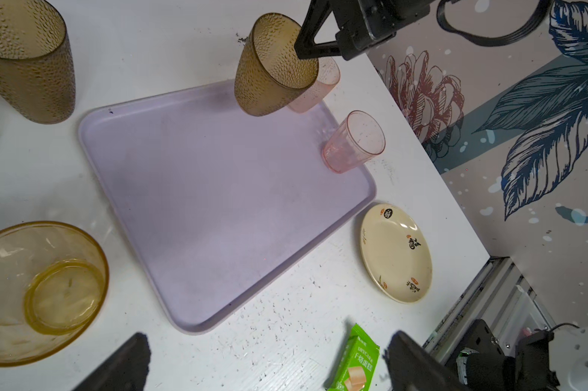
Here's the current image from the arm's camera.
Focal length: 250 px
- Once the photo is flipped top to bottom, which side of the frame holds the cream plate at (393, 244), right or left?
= right
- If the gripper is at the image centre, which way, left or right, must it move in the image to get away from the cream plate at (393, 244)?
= left
